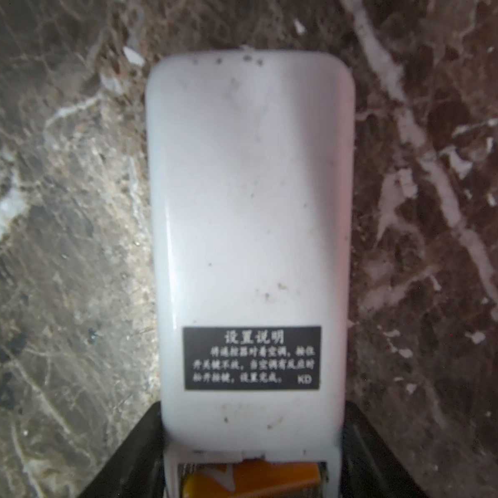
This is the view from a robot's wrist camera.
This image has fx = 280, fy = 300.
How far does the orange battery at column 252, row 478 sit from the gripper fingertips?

About 1.6 centimeters from the orange battery at column 252, row 478.

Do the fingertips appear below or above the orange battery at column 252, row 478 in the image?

The fingertips appear above the orange battery at column 252, row 478 in the image.

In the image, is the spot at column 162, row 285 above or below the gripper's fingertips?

The spot at column 162, row 285 appears above the gripper's fingertips in the image.

